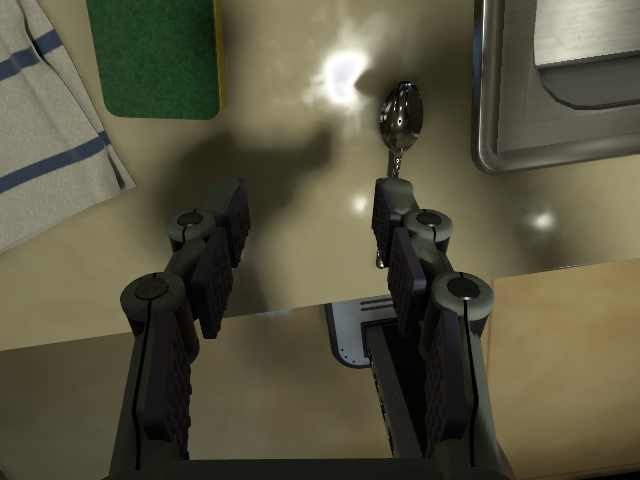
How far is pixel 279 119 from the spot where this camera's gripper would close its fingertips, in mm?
146

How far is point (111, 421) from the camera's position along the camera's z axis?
5.200 ft

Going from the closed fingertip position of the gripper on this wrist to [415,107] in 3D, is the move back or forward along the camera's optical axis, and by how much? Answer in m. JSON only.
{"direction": "forward", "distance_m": 0.118}

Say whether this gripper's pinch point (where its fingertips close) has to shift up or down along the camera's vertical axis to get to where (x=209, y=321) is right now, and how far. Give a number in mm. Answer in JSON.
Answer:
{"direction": "down", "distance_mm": 27}

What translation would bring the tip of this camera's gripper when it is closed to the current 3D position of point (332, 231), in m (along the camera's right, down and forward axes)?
(0.013, -0.002, 0.158)

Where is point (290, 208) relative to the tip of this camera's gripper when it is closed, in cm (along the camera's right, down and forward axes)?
(-1.8, -1.9, 14.9)

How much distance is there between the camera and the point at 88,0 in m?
0.20

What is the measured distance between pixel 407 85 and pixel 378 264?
0.436 feet

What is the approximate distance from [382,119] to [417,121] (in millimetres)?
24

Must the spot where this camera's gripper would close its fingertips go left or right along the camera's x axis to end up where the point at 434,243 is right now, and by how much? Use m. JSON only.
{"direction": "right", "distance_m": 0.037}

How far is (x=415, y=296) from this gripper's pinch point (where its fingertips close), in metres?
0.05

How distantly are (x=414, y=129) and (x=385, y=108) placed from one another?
2.5 centimetres

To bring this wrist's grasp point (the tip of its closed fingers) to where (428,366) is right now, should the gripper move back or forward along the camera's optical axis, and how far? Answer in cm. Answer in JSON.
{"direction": "back", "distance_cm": 4.3}

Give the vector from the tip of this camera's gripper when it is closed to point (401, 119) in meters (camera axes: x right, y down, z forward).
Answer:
(0.059, -0.077, 0.124)

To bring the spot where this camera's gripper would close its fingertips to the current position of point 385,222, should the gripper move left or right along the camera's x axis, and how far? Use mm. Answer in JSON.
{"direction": "right", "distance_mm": 26}

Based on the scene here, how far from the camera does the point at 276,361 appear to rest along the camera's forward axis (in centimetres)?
150.4

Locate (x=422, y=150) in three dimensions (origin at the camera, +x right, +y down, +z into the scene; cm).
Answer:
(7.3, -6.3, 27.6)

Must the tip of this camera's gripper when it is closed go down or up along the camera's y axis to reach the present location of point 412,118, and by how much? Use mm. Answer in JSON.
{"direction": "up", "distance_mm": 77}

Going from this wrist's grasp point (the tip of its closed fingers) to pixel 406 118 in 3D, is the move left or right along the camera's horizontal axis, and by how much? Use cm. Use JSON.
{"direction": "right", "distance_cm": 6.2}

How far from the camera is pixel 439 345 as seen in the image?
8.5 cm
